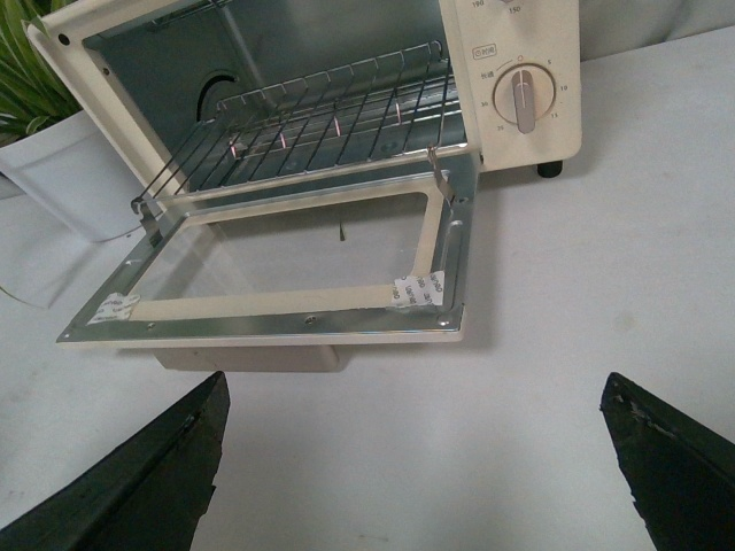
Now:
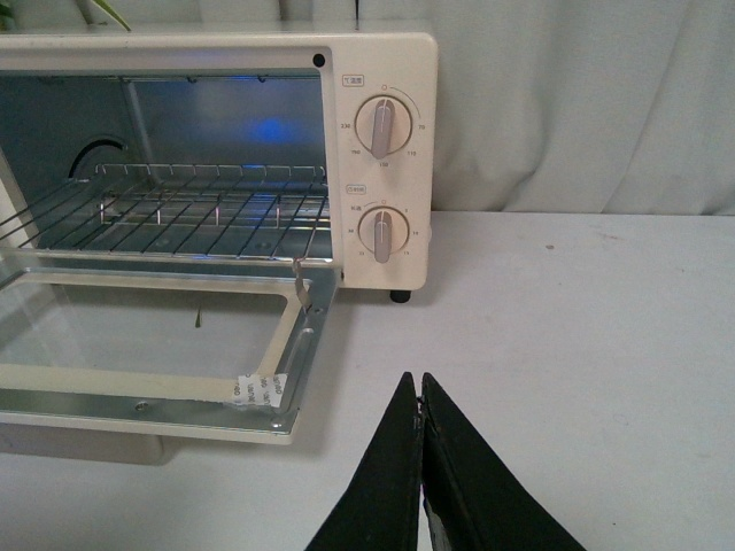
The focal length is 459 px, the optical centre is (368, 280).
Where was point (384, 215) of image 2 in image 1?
[522, 74]
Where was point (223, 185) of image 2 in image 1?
[336, 93]
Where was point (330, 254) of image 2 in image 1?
[463, 138]
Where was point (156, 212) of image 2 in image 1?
[279, 137]
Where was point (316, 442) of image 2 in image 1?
[484, 336]
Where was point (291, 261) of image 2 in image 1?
[425, 152]
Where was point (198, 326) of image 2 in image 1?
[343, 239]
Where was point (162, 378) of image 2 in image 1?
[323, 292]
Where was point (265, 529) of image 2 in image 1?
[449, 422]
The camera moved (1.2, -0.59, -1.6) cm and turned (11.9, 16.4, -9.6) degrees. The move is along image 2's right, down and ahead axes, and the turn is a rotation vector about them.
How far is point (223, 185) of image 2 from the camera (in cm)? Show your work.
In image 1: (336, 93)
Lens distortion: small
Without the rotation = (336, 93) rotated by (-11.9, -16.4, 9.6) degrees = (229, 177)
Shift in y = 177 − 185 = -8 px, too small to triangulate
Estimated depth ≈ 51.5 cm
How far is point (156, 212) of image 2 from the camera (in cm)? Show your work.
In image 1: (279, 137)
Lens distortion: small
Without the rotation = (279, 137) rotated by (-11.9, -16.4, 9.6) degrees = (158, 204)
Shift in y = 204 − 212 = -8 px, too small to triangulate
Estimated depth ≈ 45.6 cm
